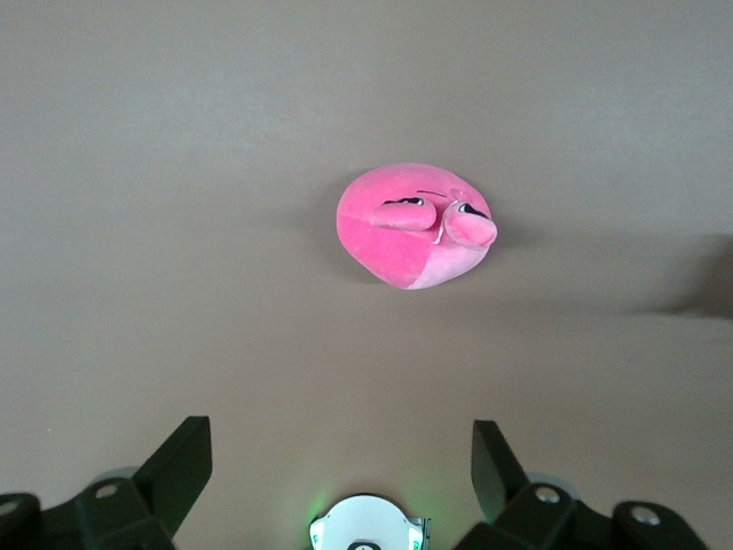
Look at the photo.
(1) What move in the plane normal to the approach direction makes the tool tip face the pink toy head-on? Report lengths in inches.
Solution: 2.0 to the right / 3.7 up
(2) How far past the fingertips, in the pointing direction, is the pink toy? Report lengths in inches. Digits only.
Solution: 10.2
